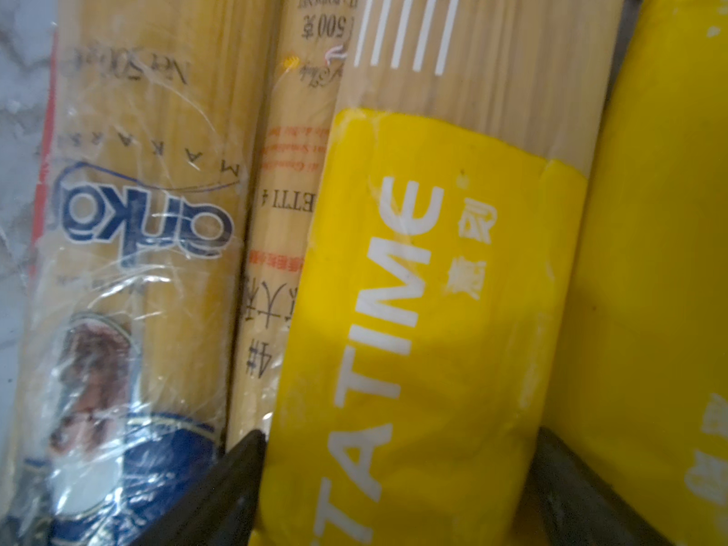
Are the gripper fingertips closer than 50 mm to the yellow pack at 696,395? Nope.
